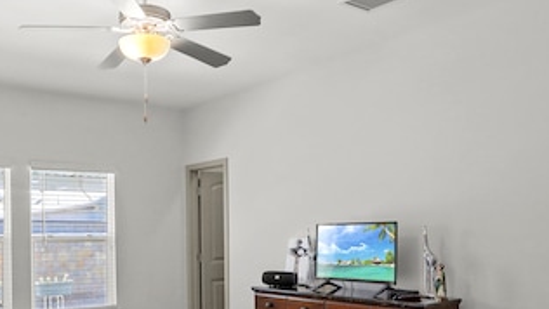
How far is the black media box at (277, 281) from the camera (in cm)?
494.9
